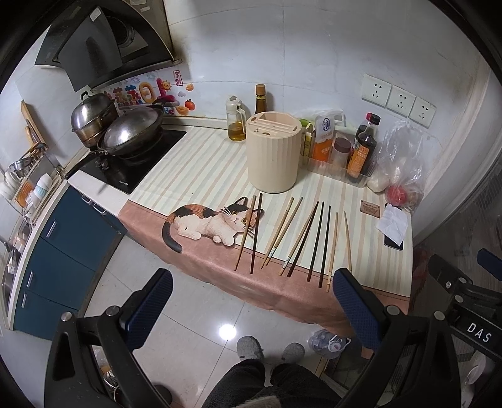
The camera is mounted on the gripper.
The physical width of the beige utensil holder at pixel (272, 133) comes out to 144 mm.
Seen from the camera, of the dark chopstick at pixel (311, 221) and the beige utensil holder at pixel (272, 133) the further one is the dark chopstick.
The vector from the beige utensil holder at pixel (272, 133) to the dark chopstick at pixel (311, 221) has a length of 259 mm.
